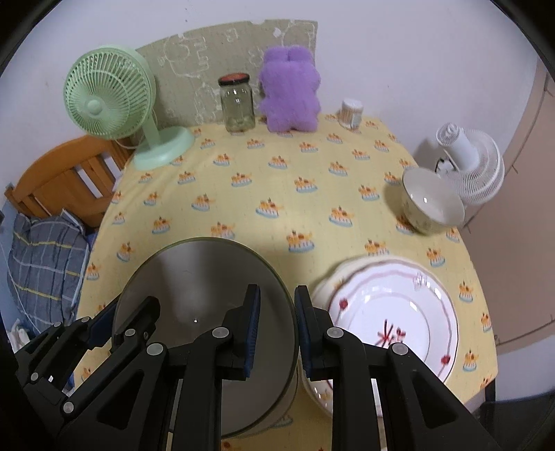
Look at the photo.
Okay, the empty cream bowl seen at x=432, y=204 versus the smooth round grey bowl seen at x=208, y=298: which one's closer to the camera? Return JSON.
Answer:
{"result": "smooth round grey bowl"}
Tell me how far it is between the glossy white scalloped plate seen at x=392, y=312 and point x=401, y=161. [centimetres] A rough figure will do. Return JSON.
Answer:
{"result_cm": 36}
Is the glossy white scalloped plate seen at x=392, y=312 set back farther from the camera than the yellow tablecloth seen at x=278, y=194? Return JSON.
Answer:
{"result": false}
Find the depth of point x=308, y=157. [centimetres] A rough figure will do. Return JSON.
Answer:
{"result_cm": 41}
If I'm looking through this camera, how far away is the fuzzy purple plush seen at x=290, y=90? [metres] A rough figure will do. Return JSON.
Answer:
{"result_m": 0.38}
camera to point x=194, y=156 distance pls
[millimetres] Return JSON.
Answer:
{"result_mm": 425}
